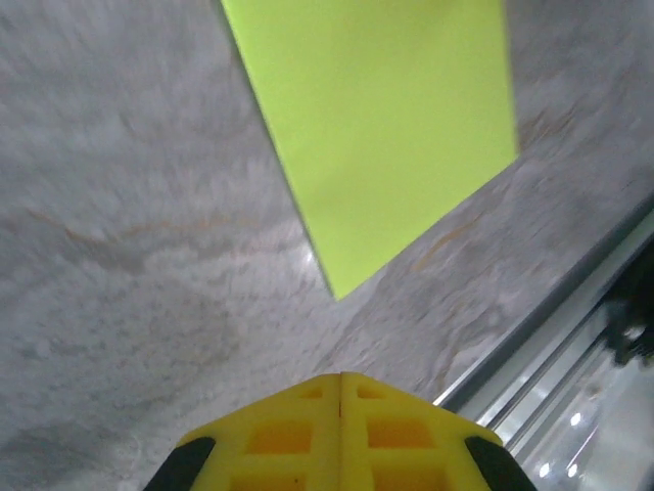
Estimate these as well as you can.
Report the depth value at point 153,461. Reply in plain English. 9.6 cm.
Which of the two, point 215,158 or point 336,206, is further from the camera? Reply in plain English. It would be point 336,206.
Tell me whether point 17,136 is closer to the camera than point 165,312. yep
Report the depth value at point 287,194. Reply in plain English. Somewhere near 10.1 cm.
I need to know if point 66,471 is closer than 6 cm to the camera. nope
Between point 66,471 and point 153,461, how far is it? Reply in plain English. My estimate is 1.8 cm.
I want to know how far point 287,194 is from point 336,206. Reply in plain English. That's roughly 1.6 cm.
